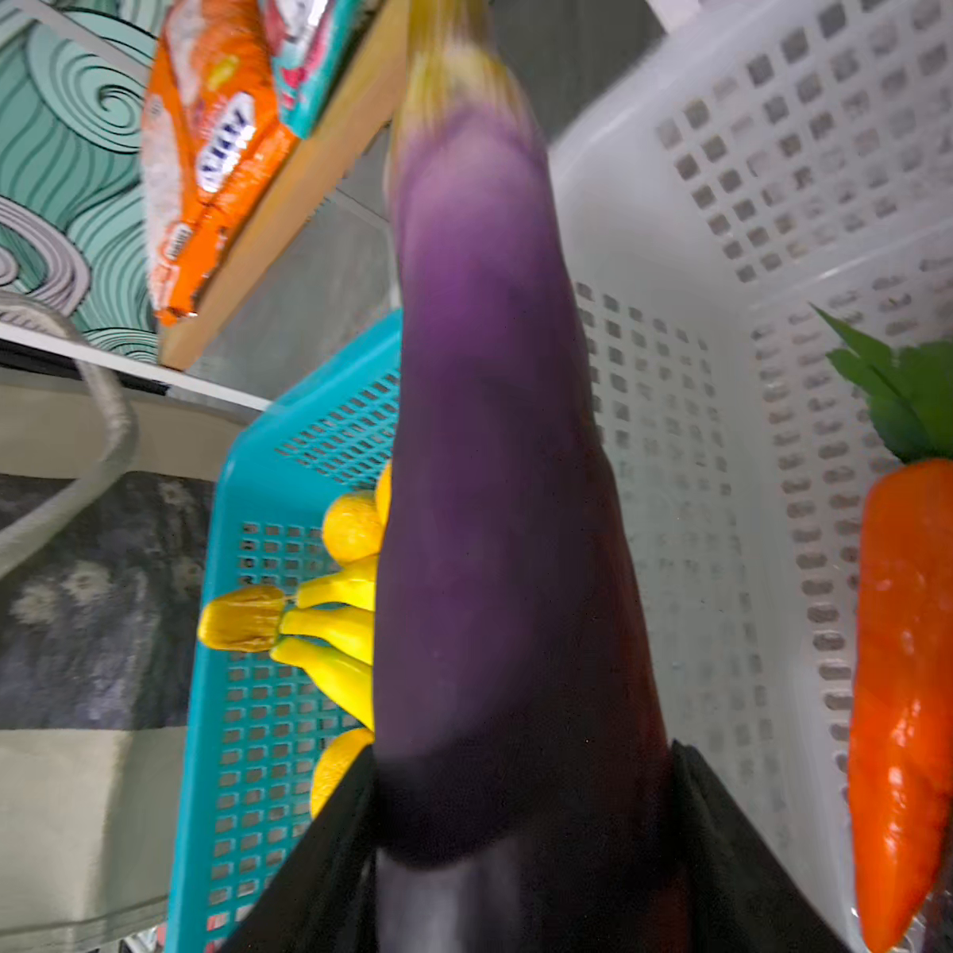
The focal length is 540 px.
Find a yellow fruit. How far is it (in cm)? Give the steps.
Location: (351, 524)
Edges: (341, 495), (360, 559)
Size in the image = √((360 − 341)² + (559 − 495)²) = 67 px
Real size ≈ 4.1 cm
Distance = focal length × real size ÷ size in the image = 540 × 4.1 ÷ 67 = 33.0 cm
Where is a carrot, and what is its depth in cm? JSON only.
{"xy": [939, 538], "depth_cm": 15.4}
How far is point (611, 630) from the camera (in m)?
0.078
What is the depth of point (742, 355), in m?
0.238
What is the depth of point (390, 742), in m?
0.075
